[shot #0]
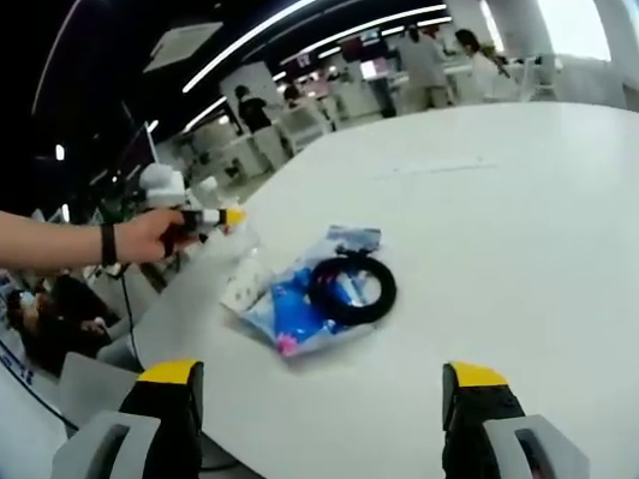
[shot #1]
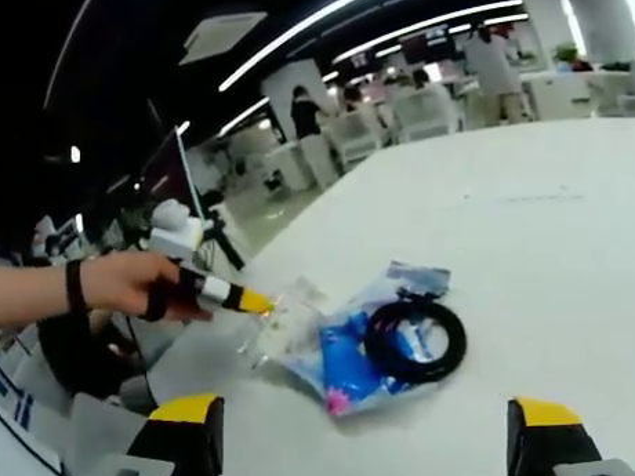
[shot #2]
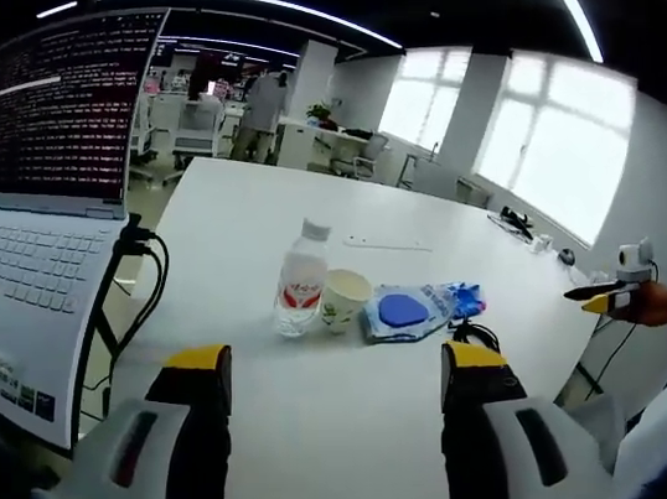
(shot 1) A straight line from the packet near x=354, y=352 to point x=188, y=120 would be 5480 mm long.
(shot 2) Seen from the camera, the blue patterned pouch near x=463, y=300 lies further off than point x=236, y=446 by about 348 mm.
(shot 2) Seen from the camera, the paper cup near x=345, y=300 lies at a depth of 348 mm.
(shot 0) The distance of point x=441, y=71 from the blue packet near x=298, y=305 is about 2936 mm.
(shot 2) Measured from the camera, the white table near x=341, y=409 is 282 mm away.
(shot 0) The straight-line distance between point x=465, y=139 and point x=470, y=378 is 663 mm.
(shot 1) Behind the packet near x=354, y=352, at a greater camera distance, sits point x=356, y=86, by 2818 mm.
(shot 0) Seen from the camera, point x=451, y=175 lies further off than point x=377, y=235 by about 89 mm.
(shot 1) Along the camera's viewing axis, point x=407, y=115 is 2583 mm out.
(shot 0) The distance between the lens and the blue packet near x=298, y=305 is 312 mm.
